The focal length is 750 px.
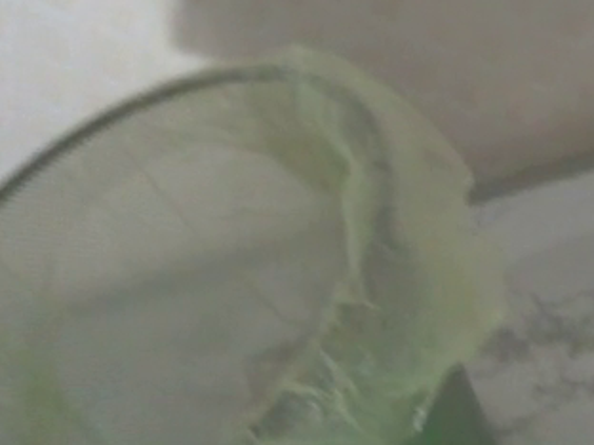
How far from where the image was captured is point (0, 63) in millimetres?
623

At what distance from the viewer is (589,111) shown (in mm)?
624

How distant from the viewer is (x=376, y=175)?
11.30 inches

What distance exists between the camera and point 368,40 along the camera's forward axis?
58.7cm

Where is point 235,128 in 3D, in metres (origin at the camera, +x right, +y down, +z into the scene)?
(-0.034, -0.053, 0.423)

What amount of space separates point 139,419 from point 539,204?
1.180 ft

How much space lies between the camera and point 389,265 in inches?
10.12

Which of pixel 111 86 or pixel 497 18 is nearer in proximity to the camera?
pixel 497 18

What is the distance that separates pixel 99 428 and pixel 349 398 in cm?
27.8

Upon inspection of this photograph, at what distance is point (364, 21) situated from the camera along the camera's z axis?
57.4 cm

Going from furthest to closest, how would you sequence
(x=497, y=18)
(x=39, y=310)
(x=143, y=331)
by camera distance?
(x=497, y=18)
(x=143, y=331)
(x=39, y=310)

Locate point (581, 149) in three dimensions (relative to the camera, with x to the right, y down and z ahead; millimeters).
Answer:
(257, -66, 653)

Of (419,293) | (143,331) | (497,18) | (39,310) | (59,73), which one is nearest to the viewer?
(419,293)

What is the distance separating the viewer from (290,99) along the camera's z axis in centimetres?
37.9

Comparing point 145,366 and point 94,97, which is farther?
point 94,97

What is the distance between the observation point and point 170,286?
49.1cm

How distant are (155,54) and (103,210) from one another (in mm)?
200

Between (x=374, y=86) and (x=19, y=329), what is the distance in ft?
0.801

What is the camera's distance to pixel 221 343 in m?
0.531

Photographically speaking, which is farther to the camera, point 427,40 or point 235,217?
point 427,40

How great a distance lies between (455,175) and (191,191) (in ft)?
0.649

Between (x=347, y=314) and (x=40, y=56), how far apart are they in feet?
1.505

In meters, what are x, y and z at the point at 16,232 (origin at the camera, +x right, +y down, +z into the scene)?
(-0.154, 0.006, 0.432)
